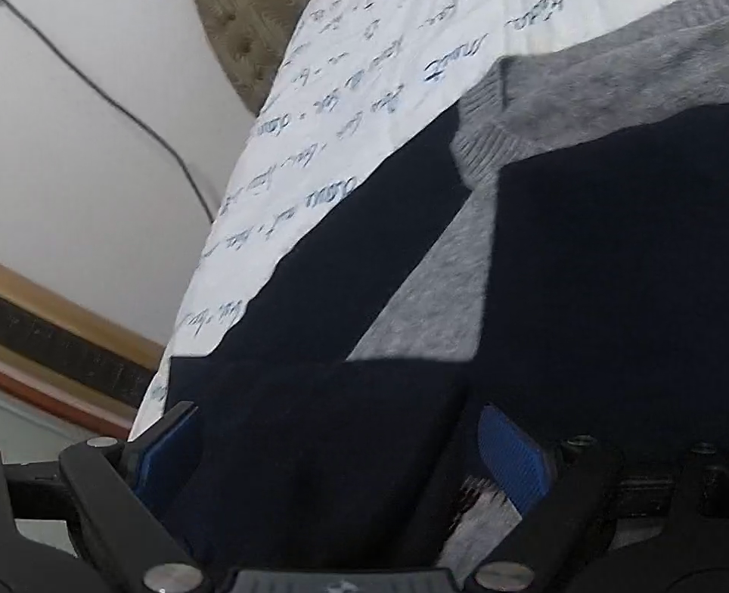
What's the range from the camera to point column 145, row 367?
0.803 metres from the camera.
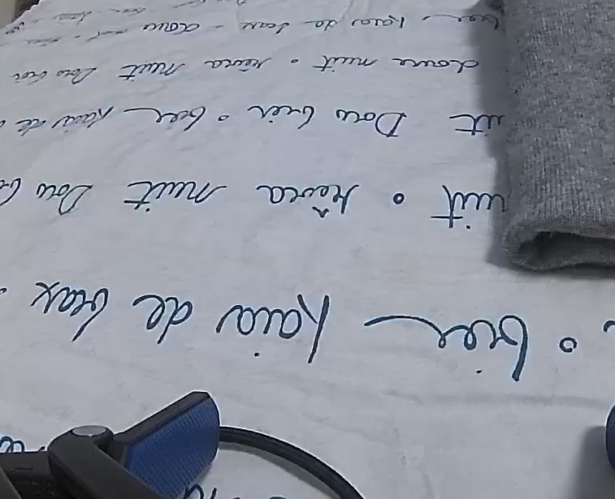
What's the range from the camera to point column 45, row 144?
0.314 metres from the camera.
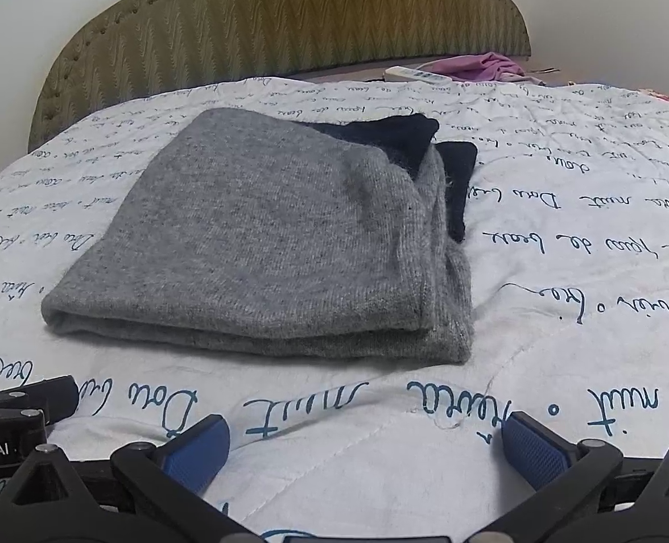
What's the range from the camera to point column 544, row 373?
0.152 metres from the camera.
